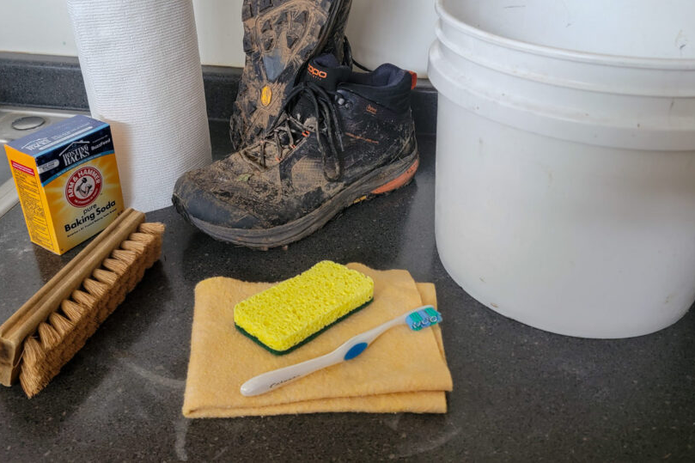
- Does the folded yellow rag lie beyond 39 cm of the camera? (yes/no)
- yes
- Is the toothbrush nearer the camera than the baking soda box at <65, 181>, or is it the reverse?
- the toothbrush
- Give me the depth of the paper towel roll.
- 82.9 cm
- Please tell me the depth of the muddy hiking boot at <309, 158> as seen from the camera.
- 85.4 cm
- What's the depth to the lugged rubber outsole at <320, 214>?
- 85.6 cm
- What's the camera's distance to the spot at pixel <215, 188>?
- 83.5 cm
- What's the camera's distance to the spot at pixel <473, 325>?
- 73.7 cm
